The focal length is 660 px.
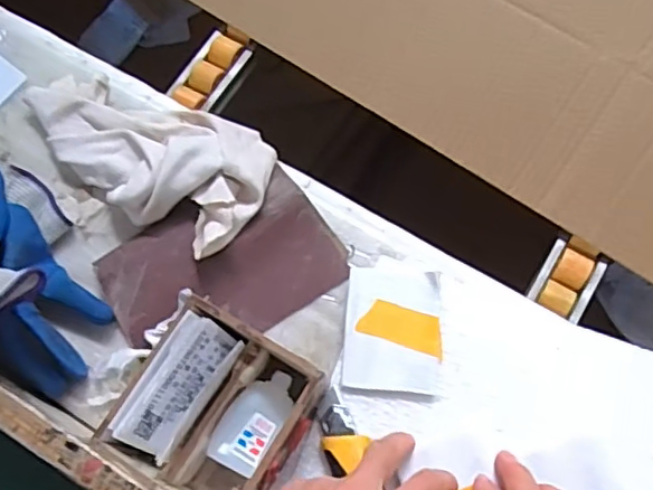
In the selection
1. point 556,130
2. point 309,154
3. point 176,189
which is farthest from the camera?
point 309,154

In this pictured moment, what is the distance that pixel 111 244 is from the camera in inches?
19.45

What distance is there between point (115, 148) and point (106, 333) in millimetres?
136

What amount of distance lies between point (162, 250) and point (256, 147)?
0.101 m

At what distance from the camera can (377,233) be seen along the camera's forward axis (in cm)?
49.2

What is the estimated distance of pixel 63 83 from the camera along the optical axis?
1.737 ft

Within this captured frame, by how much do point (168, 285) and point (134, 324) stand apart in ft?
0.117

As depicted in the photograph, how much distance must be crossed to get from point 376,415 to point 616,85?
1.030 ft

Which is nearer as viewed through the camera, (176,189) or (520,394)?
(520,394)

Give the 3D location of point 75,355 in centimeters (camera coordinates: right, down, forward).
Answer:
(-17.3, 7.6, 45.8)

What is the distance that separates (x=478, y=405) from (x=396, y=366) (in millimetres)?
58

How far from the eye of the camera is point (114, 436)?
387mm

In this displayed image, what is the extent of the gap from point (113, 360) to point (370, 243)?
19.8cm

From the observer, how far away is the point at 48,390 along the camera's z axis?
1.481ft

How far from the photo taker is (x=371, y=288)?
0.454 m

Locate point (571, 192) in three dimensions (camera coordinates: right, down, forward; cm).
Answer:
(19.1, -4.0, 51.6)

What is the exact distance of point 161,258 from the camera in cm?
47.2

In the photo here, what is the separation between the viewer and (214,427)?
1.370 ft

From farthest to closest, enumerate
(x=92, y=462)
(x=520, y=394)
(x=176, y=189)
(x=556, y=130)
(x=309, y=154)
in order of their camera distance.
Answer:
1. (x=309, y=154)
2. (x=556, y=130)
3. (x=176, y=189)
4. (x=520, y=394)
5. (x=92, y=462)

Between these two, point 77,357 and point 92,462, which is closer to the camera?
point 92,462

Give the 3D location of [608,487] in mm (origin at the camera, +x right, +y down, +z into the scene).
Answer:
(167, 143, 392)

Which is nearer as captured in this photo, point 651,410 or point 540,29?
point 651,410

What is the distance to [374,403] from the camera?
436 millimetres
